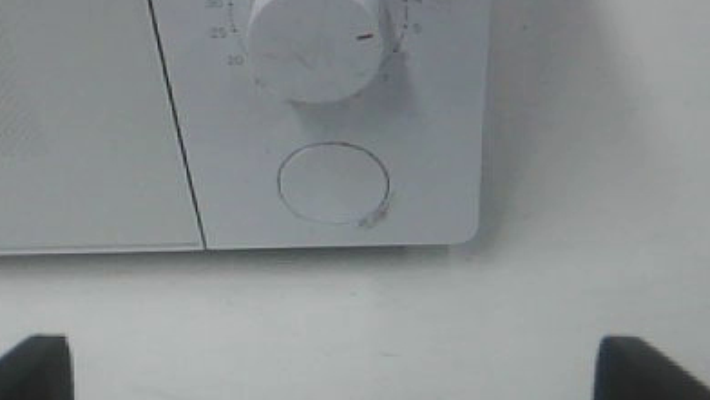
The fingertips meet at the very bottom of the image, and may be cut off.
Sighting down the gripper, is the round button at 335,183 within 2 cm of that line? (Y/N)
N.
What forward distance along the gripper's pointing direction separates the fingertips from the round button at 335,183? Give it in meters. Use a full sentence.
Along the tool axis, the round button at 335,183 sits beyond the tool tip by 0.165 m.
